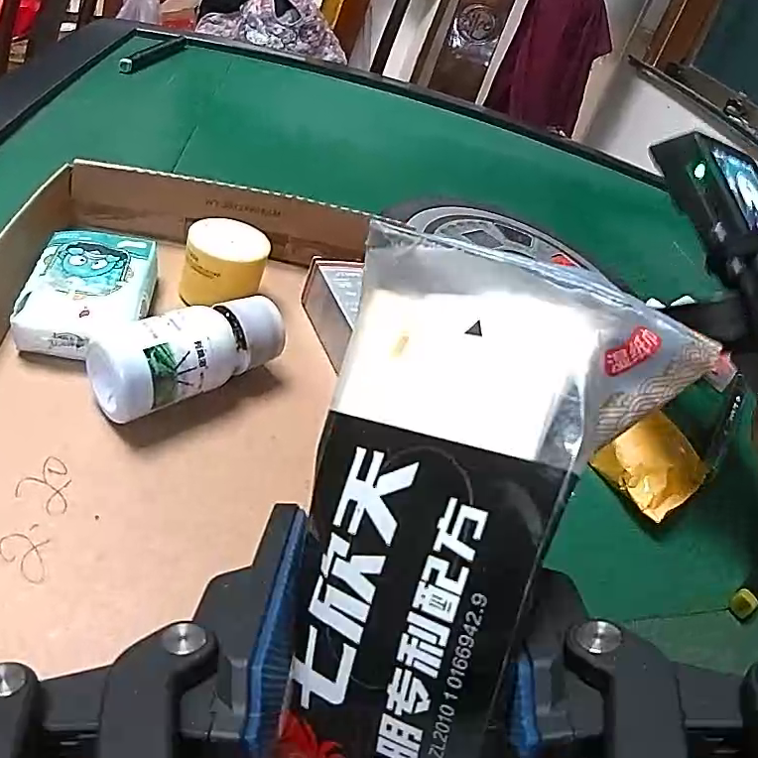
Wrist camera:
- will need to grip the white bottle at <164, 359>, how wide is it
(A) 31mm
(B) 18mm
(C) 56mm
- A
- Which is farther from the spot the photo was taken from, the cardboard box at <4, 525> or the white bottle at <164, 359>?
(A) the cardboard box
(B) the white bottle
- B
